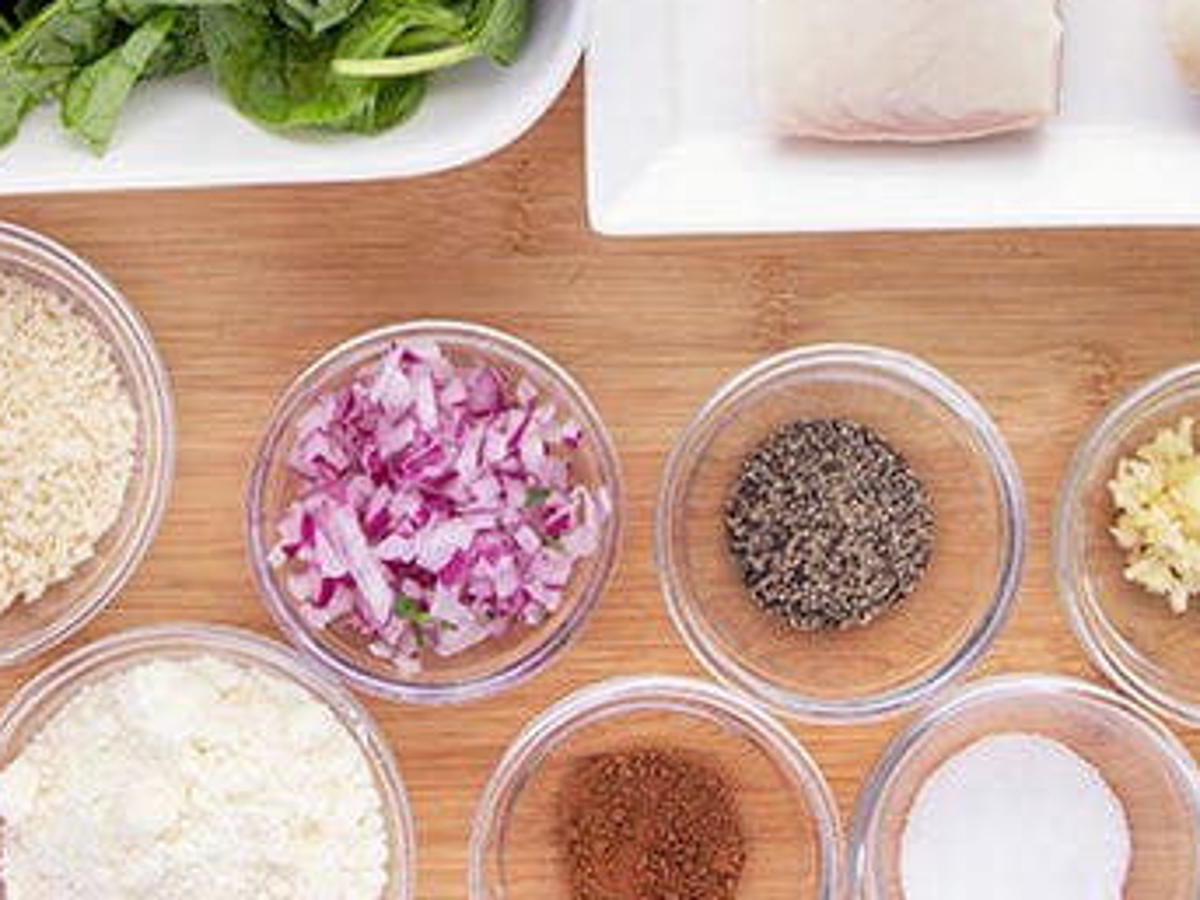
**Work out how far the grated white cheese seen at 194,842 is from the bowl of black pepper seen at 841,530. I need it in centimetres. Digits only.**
13.8

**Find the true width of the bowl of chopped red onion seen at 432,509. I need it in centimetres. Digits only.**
7.3

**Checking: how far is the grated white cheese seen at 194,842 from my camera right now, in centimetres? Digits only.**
72.7

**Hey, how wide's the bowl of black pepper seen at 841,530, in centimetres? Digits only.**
7.1

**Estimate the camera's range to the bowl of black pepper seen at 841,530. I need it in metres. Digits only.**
0.748

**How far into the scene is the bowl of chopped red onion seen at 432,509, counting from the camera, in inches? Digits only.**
28.8

